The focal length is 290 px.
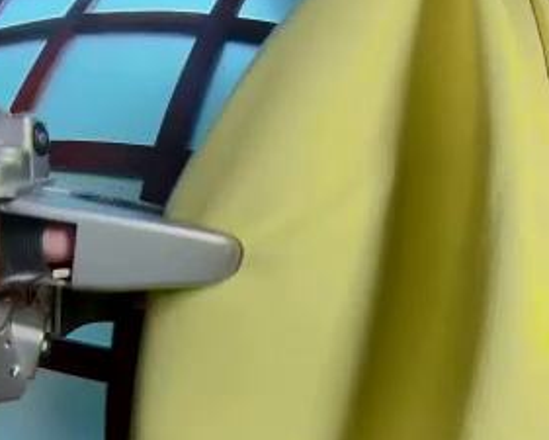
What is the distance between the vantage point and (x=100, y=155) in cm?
37.1

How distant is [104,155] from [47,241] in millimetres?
305

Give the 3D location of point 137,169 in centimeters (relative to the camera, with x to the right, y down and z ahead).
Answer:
(-17.0, -6.7, 36.7)

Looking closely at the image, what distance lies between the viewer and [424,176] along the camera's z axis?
190 mm

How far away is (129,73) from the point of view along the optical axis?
408 millimetres

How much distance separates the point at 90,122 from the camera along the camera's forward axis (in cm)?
38.5

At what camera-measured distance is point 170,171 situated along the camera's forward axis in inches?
14.45

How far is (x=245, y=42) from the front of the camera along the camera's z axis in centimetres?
43.0

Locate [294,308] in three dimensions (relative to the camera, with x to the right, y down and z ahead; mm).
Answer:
(11, 49, 161)

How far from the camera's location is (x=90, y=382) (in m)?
0.29

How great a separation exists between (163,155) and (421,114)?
29.6 cm

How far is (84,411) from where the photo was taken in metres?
0.28

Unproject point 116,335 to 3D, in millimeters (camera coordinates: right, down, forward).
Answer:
(-187, 123, 306)

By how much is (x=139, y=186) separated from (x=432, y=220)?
1.072 feet

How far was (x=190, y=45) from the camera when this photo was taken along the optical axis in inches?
16.70

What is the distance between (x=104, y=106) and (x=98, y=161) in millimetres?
84
